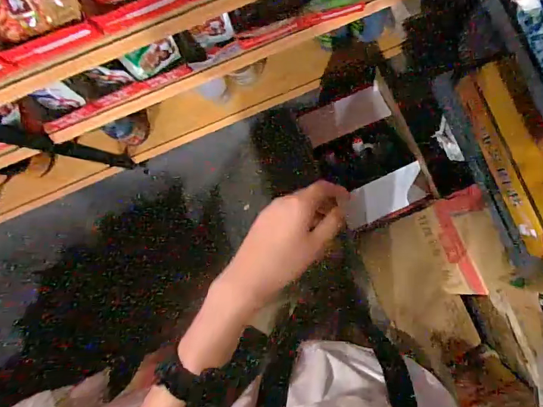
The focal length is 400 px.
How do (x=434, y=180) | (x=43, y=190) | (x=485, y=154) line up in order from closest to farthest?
(x=485, y=154), (x=434, y=180), (x=43, y=190)

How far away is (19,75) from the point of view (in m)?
0.752

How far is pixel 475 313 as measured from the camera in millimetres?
1027

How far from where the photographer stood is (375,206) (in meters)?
1.038

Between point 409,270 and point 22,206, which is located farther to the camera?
point 22,206

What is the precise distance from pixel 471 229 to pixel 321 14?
621mm

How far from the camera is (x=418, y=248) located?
103.4cm

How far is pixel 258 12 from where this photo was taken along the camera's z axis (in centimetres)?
90.0

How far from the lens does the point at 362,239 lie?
1042 mm

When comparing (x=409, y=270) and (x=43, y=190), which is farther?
(x=43, y=190)

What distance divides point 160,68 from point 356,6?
0.495m

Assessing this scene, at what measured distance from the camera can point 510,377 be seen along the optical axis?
97.4cm

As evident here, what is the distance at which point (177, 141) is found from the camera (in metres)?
1.454

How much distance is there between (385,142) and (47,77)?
781 mm

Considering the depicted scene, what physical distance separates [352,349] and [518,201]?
1.688 ft

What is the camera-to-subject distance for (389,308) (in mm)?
1049

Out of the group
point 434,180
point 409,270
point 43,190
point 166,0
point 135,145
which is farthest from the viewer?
point 43,190

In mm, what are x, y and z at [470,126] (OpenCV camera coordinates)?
(450, -174, 843)

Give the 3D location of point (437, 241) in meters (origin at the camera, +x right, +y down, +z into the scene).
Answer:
(0.393, 0.088, 0.919)

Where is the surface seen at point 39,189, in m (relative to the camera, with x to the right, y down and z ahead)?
(-0.742, -0.056, 1.423)

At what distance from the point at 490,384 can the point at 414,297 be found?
0.265 metres

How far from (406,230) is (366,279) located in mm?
163

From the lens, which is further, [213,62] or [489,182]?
[213,62]
